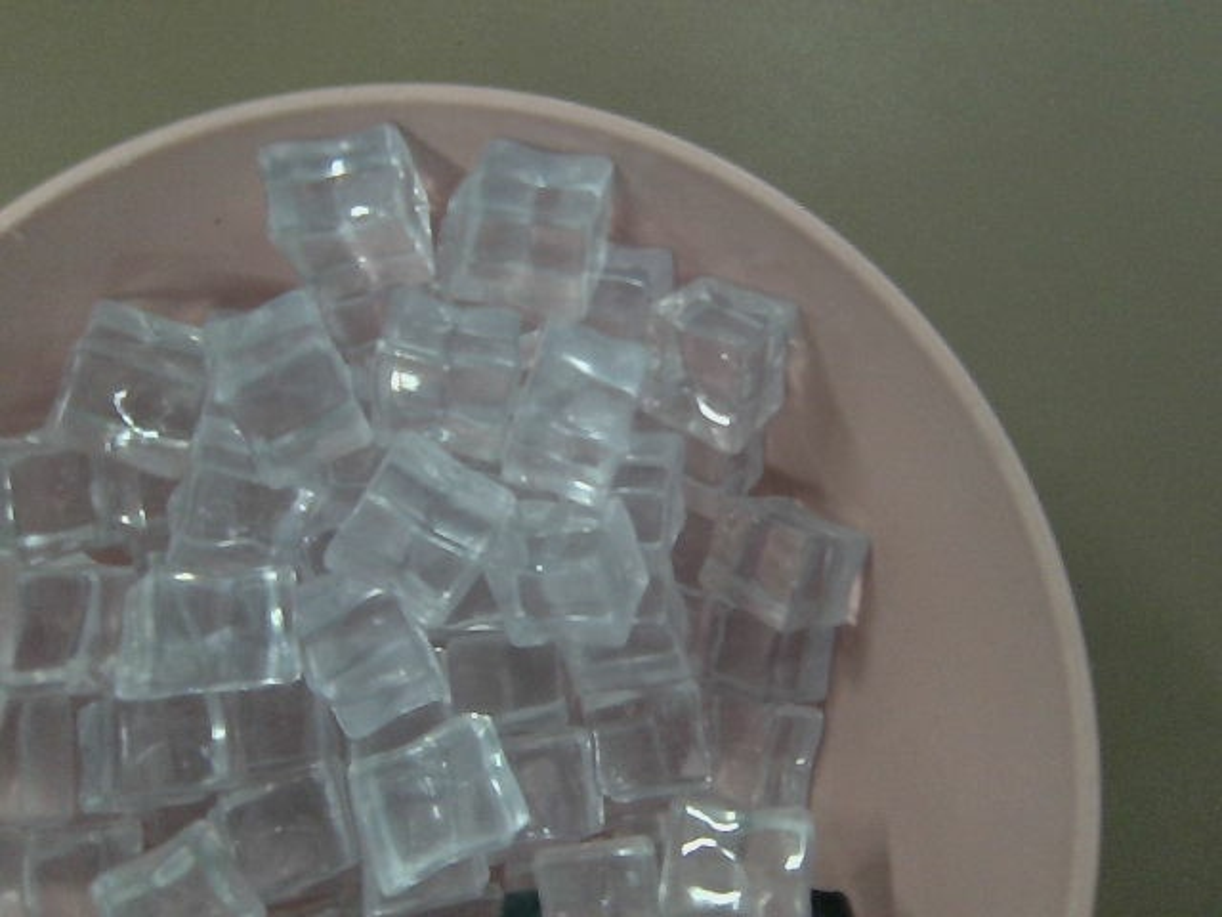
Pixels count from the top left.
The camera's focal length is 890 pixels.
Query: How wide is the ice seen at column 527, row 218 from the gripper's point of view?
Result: 2.9 cm
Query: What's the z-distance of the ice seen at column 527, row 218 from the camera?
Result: 15.6 cm
